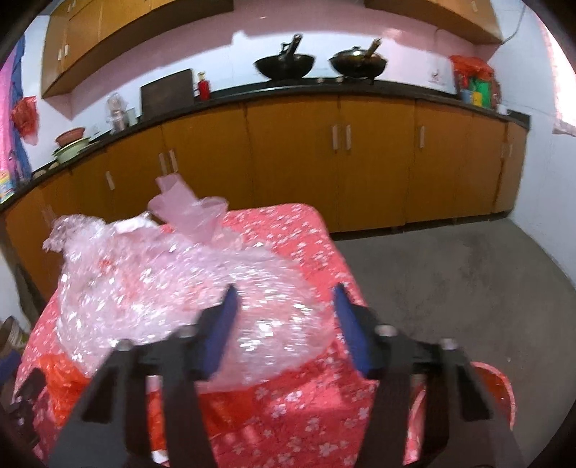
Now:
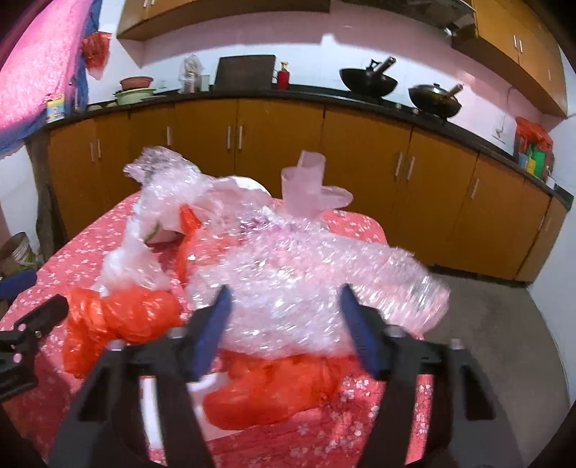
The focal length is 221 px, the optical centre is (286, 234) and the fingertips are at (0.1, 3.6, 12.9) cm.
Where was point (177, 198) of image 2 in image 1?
[91, 254]
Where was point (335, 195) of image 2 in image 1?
[213, 205]
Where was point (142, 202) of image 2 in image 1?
[65, 269]
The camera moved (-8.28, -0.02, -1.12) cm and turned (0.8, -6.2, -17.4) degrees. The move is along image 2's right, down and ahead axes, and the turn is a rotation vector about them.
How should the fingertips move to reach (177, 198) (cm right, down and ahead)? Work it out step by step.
Same point in image 1: (91, 254)
Lens distortion: too large to triangulate
Depth by eye ≈ 20.9 cm
Right of the camera ≈ -11.4 cm
Down from the camera ≈ -3.8 cm
Offset = (right, down, depth) − fingertips = (-11.4, -3.8, 20.9) − (0.1, 3.6, 12.9) = (-11.5, -7.4, 8.0) cm
Is that point where the fingertips would close? no
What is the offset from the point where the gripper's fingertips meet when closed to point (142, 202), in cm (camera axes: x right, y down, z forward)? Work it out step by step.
Same point in image 1: (65, 269)
Lens distortion: too large to triangulate
Depth by eye ≈ 19.1 cm
Right of the camera ≈ -14.8 cm
Down from the camera ≈ -3.3 cm
Offset = (right, down, depth) − fingertips = (-14.8, -3.3, 19.1) − (0.1, 3.6, 12.9) = (-14.9, -6.9, 6.2) cm
Is that point where the fingertips would close? no
